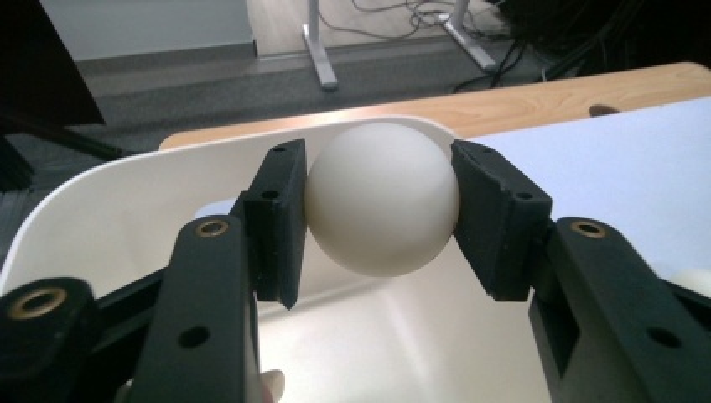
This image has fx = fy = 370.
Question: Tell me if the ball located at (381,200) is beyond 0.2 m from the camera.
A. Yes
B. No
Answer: B

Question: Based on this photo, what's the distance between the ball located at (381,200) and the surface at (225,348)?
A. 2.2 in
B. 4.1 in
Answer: A

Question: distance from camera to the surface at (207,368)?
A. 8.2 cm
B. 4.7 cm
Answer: B

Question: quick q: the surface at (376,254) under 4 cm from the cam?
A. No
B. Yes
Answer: A

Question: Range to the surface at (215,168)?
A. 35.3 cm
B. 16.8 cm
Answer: B

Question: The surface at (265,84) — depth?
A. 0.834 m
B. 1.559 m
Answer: B

